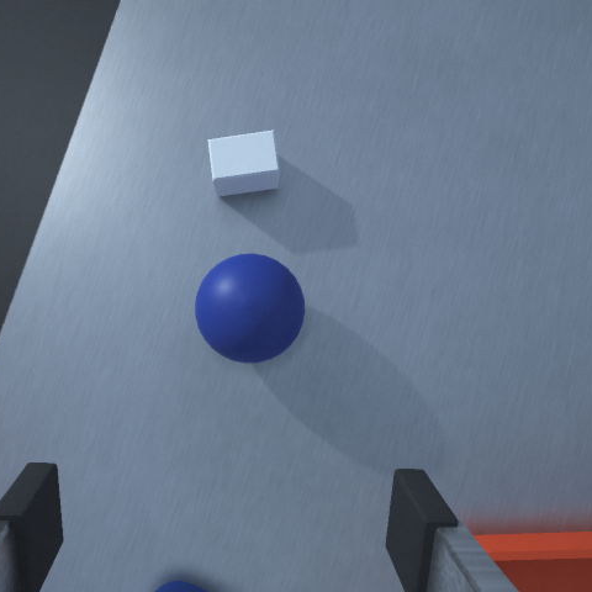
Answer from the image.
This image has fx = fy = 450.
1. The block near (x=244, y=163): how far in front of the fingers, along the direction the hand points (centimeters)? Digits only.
21.5
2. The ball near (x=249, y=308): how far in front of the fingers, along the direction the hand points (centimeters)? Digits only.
15.1
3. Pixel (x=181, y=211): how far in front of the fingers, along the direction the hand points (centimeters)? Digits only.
24.2
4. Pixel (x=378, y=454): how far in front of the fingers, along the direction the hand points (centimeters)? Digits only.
17.8
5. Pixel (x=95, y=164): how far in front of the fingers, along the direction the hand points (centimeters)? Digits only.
25.8
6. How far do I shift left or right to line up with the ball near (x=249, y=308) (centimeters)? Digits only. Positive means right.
1.1
